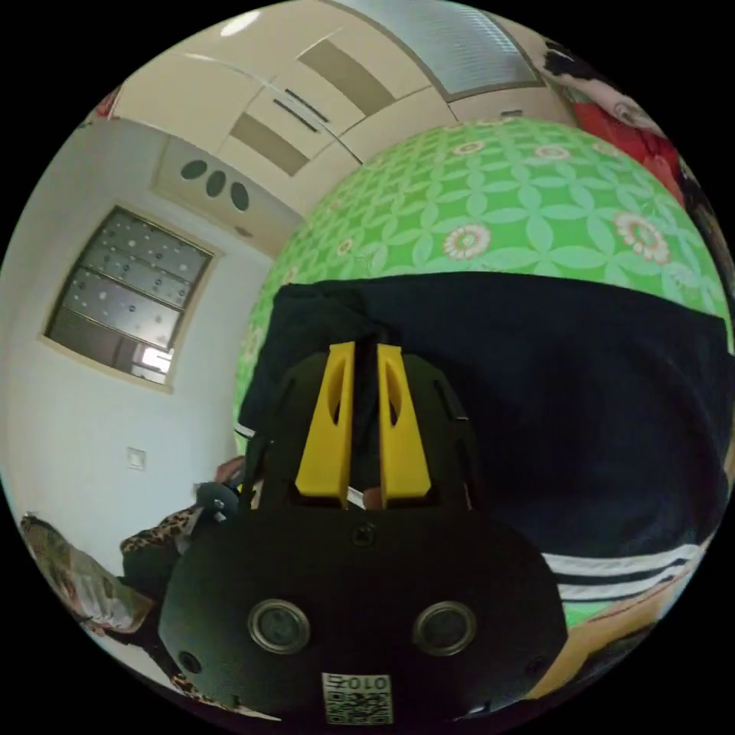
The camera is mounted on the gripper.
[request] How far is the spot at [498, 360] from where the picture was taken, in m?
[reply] 0.167 meters
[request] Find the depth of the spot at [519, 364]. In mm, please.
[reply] 154 millimeters
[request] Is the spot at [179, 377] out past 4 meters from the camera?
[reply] no
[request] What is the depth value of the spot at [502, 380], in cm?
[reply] 16.1 centimeters
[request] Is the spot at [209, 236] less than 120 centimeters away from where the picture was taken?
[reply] no
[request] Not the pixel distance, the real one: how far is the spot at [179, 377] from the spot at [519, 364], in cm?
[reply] 255.6 centimeters
